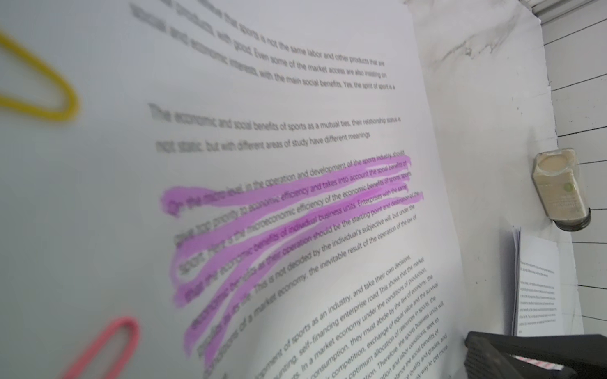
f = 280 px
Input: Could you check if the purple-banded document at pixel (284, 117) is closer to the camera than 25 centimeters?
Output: Yes.
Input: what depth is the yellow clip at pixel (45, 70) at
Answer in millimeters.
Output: Approximately 80 millimeters.
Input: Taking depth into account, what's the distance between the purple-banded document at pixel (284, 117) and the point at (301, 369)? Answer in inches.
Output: Approximately 3.7 inches.
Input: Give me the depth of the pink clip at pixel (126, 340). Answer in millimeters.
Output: Maybe 83 millimeters.
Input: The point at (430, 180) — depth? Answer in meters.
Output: Roughly 0.173 meters from the viewpoint.
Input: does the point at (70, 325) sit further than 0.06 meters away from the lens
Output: Yes.
